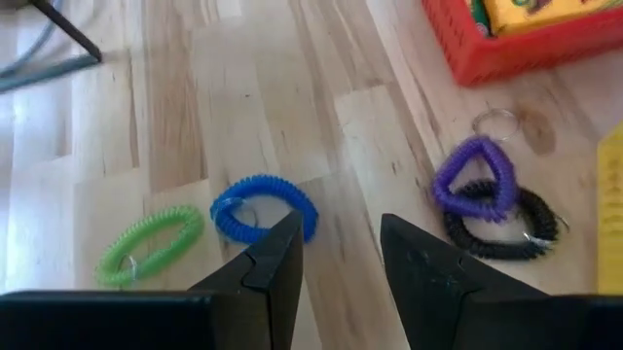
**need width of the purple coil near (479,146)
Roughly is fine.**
4 cm.

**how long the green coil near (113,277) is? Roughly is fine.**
7 cm.

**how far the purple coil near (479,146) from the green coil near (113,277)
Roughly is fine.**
22 cm.

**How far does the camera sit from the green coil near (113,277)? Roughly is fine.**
18 cm.

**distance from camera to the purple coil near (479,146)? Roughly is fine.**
18 cm.

